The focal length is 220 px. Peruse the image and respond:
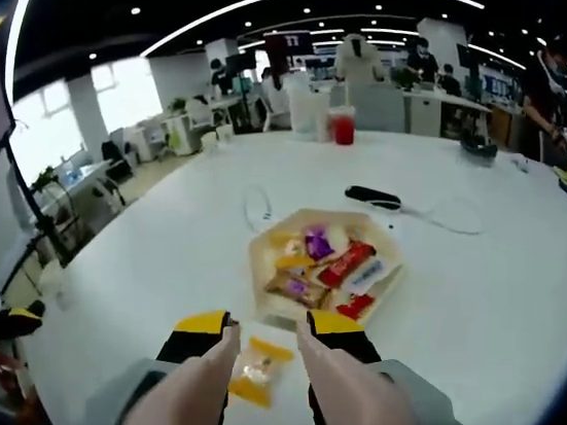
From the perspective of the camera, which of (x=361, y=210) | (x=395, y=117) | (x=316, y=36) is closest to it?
(x=361, y=210)

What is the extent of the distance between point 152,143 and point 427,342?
4.82 m

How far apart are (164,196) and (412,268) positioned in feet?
2.11

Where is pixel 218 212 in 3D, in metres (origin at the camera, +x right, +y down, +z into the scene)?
(-0.142, 0.000, 0.464)

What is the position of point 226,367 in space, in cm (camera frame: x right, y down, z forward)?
(-2.3, 6.6, 7.3)

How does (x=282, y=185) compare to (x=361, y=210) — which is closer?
(x=361, y=210)

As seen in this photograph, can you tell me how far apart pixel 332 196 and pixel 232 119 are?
3.47m

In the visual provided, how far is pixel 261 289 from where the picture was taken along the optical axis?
264 millimetres

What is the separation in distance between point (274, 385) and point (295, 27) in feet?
22.71

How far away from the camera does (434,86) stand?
2.43 m

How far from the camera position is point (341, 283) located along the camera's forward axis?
10.33 inches

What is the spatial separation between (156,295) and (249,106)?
401.6 cm

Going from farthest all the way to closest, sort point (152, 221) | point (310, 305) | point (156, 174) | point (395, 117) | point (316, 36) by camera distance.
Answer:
point (316, 36)
point (156, 174)
point (395, 117)
point (152, 221)
point (310, 305)

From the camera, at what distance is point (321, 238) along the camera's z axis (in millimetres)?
322

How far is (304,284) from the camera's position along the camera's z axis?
0.841 ft

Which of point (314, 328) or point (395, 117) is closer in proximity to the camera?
point (314, 328)

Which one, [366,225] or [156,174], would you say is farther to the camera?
[156,174]

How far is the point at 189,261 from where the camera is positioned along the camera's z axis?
1.141 ft

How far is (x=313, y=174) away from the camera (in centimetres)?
54.4

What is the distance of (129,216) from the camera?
20.63 inches

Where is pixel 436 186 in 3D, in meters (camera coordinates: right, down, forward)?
(0.362, -0.059, 0.420)

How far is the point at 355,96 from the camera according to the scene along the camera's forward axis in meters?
1.17

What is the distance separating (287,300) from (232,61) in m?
3.96
